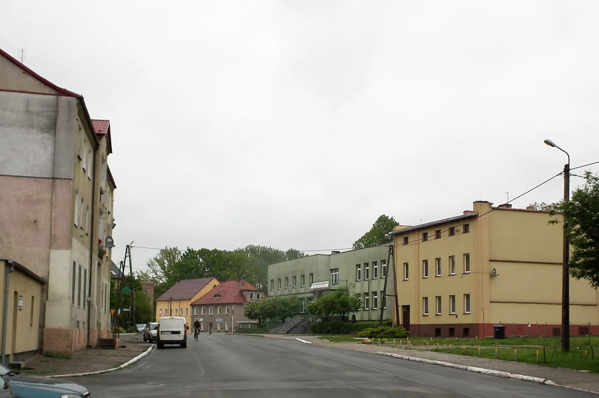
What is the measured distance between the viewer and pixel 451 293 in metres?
55.4

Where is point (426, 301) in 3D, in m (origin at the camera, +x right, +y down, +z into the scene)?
(11.13, 8.98, 59.22)

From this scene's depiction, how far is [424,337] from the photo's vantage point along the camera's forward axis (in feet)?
185

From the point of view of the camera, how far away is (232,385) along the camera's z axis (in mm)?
17344

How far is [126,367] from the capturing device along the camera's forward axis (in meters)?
25.0

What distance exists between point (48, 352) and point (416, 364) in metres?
14.6

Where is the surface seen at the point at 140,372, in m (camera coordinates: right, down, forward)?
(-5.28, 5.79, 22.55)

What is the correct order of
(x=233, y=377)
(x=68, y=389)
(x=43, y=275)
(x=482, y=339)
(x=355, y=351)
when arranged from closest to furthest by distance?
(x=68, y=389), (x=233, y=377), (x=43, y=275), (x=355, y=351), (x=482, y=339)

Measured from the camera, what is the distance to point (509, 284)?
173 ft

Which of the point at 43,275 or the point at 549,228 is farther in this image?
the point at 549,228

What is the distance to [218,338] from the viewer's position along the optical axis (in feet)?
205

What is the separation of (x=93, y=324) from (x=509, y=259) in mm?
32013

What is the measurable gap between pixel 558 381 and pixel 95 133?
84.5 ft

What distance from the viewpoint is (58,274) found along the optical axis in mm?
28203

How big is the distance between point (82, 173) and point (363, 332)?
28.8 meters

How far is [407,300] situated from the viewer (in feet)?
204

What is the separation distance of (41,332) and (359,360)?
43.2 feet

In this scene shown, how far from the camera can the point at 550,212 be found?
24281mm

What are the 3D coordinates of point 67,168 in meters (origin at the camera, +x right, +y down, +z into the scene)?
(-9.86, -1.30, 28.83)

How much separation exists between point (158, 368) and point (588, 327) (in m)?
40.7

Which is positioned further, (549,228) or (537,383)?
(549,228)

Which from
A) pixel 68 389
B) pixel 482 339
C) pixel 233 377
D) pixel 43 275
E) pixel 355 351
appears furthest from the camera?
pixel 482 339

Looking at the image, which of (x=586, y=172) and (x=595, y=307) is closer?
(x=586, y=172)
